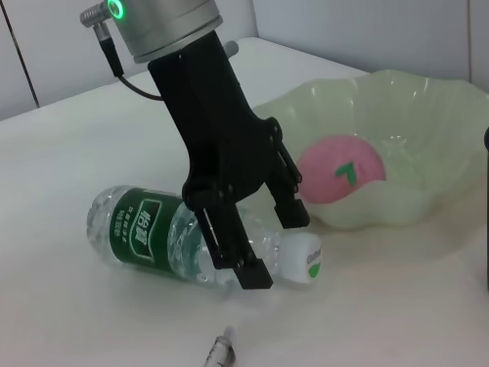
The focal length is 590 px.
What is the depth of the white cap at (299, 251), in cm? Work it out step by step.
True size: about 3.1 cm
Edges: (299, 233), (299, 283)
Size in pixels = 283 - 233 = 50 px
Depth = focal length * true size / size in pixels = 590 * 3.1 / 50 = 36.6 cm
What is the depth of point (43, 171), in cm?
66.9
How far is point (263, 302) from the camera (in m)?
0.401
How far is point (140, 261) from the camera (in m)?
0.436
